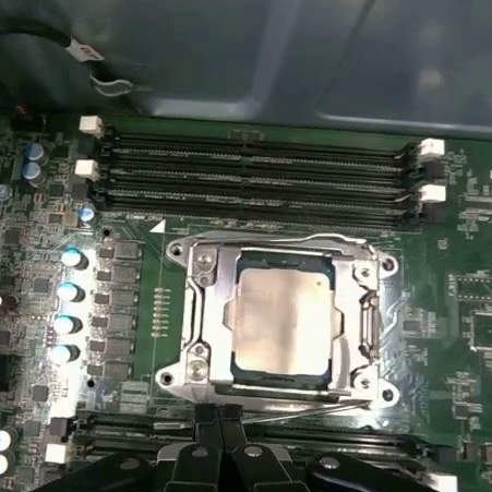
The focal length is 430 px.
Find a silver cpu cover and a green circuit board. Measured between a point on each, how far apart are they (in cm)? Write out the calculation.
Silver cpu cover: at (280, 327), depth ~ 18.0 cm
Green circuit board: at (462, 306), depth ~ 18.9 cm
Difference across the image ~ 8.3 cm
Depth difference = 18.9 - 18.0 = 0.9 cm
Distance = sqrt(difference across the image**2 + depth difference**2) = sqrt(8.3**2 + 0.9**2) = 8.3 cm
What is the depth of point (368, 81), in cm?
16.8
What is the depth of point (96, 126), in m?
0.183
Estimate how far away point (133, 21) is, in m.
0.147
